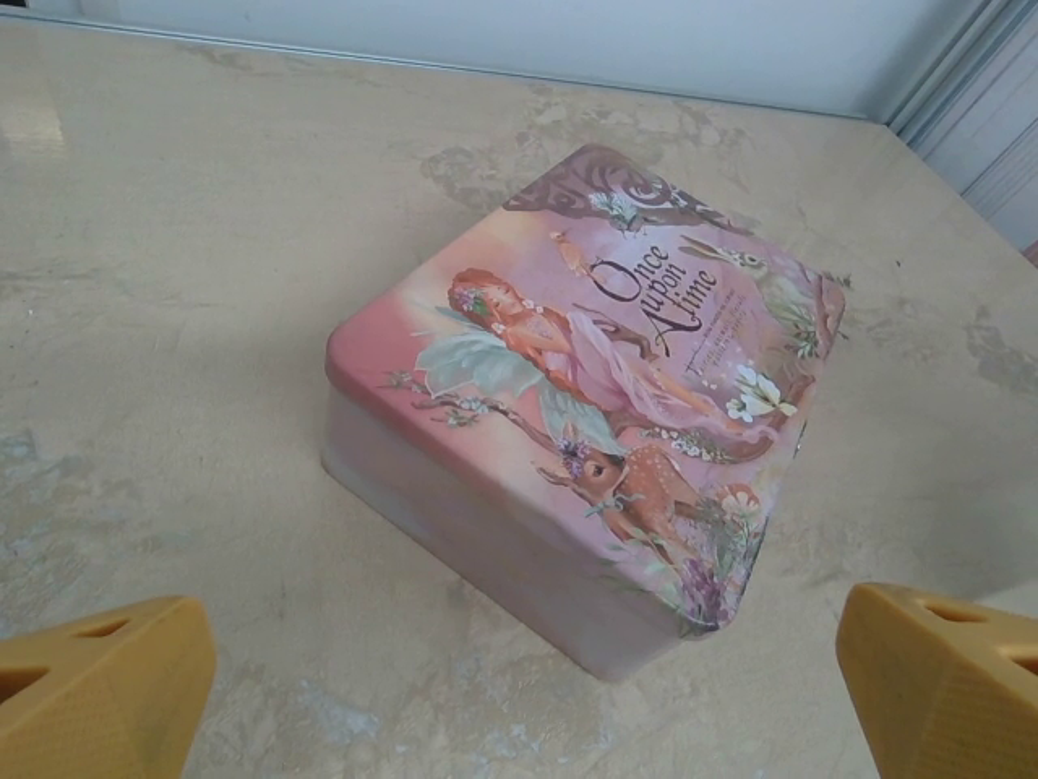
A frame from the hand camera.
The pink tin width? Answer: Around 17.8 cm, I'd say.
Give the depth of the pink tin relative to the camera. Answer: Maybe 25.7 cm.
